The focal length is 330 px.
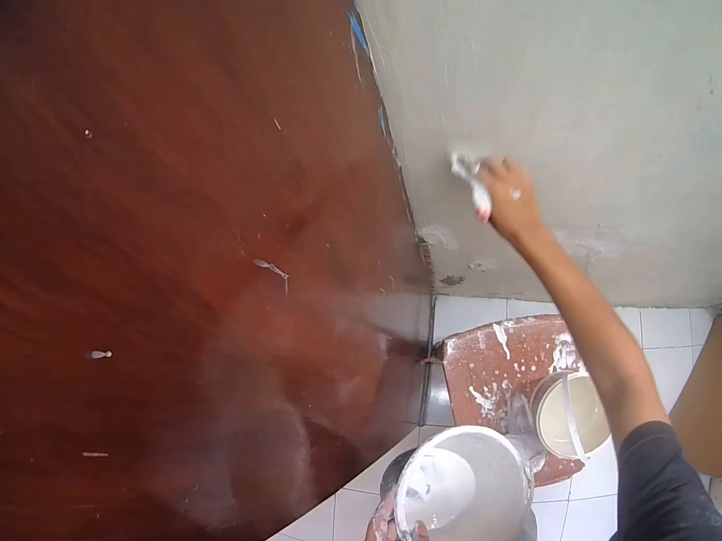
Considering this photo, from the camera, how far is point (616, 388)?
264 mm

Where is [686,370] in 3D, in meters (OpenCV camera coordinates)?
(1.343, 0.414, 0.842)

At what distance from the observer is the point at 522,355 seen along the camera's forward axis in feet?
2.427

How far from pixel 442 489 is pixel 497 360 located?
16.67 inches

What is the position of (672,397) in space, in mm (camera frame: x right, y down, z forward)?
(1255, 519, 834)

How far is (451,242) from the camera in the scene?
82.5 centimetres

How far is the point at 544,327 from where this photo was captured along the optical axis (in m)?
0.734

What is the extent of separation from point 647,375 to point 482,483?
0.280 m

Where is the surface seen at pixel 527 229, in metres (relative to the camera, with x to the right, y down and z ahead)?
(0.221, -0.056, 0.405)

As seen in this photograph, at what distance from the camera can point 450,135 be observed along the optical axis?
1.493ft

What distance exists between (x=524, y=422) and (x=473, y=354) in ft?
0.726

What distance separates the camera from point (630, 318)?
1.013 meters

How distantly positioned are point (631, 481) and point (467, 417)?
60.3cm

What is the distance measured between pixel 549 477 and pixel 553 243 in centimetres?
61.5

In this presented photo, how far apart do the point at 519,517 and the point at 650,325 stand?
1.216 m

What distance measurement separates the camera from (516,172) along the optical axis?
16.60 inches

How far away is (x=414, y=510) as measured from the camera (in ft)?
1.276

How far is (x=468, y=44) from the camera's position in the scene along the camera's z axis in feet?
0.999
